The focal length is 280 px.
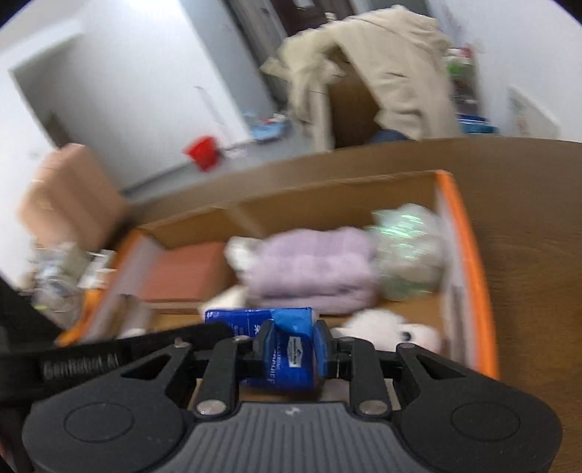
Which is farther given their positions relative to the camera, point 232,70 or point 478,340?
point 232,70

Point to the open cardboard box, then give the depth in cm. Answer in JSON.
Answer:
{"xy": [474, 269], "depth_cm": 10.8}

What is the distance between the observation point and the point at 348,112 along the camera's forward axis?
789mm

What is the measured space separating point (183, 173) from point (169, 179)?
0.260m

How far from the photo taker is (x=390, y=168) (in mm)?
310

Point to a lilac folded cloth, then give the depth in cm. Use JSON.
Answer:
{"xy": [311, 269], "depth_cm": 18.9}

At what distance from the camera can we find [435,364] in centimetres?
7.2

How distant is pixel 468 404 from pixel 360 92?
0.862 meters

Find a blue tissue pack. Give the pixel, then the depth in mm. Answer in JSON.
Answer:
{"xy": [252, 317], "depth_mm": 146}

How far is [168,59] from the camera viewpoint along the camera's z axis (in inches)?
81.81

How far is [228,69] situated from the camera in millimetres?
2344

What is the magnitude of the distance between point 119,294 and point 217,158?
9.093ft

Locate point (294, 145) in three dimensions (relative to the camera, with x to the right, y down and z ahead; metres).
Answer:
(0.026, -0.823, 2.382)

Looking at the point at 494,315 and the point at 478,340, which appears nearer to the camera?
the point at 478,340

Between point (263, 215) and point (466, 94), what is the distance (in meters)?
1.774

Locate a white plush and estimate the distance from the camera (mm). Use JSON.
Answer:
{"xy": [385, 328], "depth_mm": 134}

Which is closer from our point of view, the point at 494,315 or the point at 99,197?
the point at 494,315

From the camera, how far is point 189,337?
11.8 cm

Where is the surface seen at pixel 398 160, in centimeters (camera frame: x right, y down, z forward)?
(13.3, -9.6, 31.7)

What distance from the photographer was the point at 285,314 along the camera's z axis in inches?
5.69

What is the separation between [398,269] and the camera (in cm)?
15.6
